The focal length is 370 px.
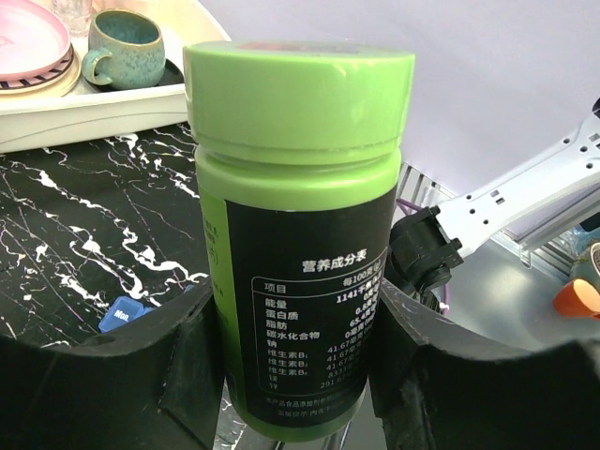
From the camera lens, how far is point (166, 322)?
0.086 metres

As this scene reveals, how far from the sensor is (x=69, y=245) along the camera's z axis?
0.407 metres

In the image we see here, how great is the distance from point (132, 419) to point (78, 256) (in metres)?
0.407

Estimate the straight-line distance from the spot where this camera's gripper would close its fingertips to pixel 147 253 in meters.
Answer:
0.340

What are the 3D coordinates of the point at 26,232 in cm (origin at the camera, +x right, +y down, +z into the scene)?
(-30.2, 0.4, 39.8)

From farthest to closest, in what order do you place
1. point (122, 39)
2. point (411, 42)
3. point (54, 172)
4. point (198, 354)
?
point (411, 42), point (122, 39), point (54, 172), point (198, 354)

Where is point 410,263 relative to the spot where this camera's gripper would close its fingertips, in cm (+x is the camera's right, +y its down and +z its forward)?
(12.9, 2.2, 27.7)

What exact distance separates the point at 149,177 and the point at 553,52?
2.034ft

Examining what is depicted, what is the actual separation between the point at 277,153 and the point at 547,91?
68.1 cm

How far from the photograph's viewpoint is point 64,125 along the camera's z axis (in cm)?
43.8

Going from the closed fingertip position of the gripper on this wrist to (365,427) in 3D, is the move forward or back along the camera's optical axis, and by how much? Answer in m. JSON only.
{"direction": "forward", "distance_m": 0.261}

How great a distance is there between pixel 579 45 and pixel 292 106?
2.183 feet

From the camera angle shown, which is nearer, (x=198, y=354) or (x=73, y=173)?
(x=198, y=354)

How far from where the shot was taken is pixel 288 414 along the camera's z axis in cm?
10.3

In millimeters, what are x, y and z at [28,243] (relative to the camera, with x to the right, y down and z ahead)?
(-296, 16, 392)

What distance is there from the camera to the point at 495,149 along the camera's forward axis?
671 millimetres

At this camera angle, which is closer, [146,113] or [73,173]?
[73,173]

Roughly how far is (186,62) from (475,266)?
0.674m

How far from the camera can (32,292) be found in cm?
36.6

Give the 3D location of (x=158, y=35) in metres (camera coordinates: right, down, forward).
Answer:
(-0.212, -0.288, 0.539)

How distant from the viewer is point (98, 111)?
1.475 ft

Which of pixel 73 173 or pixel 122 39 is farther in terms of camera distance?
pixel 122 39

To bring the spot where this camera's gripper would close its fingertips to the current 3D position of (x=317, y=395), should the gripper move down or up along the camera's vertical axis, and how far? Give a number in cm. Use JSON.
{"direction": "down", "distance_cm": 2.7}

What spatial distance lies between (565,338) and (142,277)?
68.6 centimetres

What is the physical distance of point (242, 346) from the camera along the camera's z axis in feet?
0.315

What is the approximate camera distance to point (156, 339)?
0.071 meters

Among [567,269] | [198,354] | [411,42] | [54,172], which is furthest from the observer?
[567,269]
